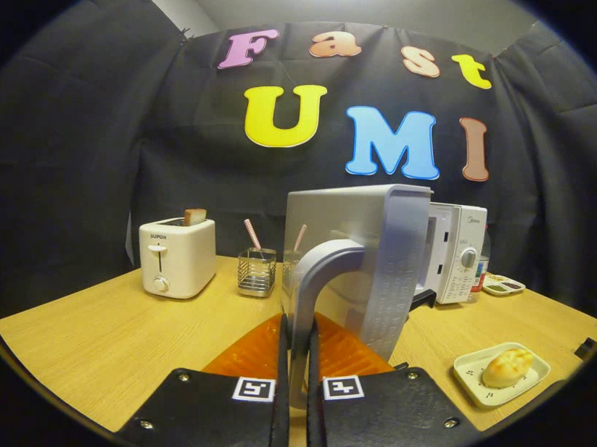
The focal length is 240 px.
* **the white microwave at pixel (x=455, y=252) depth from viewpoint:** 39.8 cm
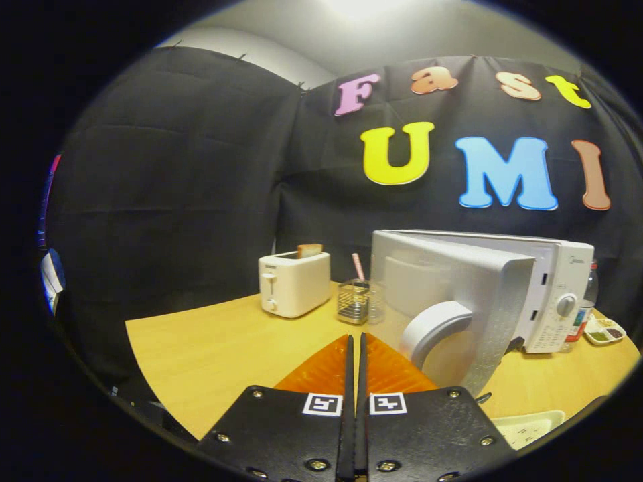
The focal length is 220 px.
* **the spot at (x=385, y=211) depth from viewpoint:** 78.4 cm
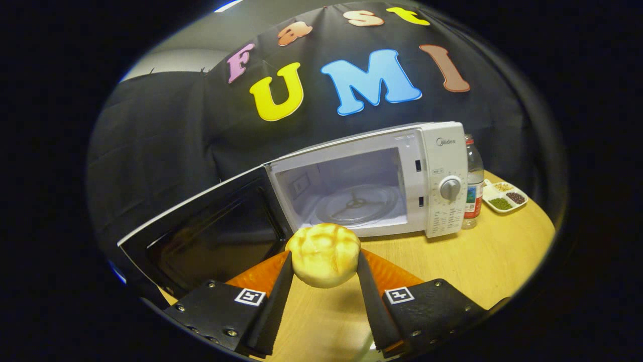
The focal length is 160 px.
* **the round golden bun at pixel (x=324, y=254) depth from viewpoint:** 11.5 cm
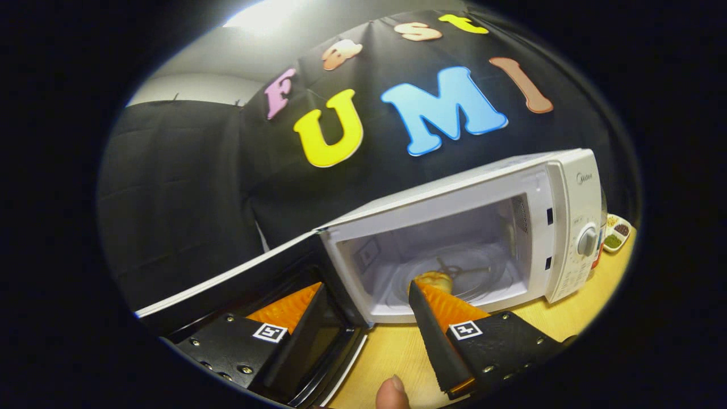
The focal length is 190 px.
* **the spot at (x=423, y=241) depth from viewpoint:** 48.1 cm
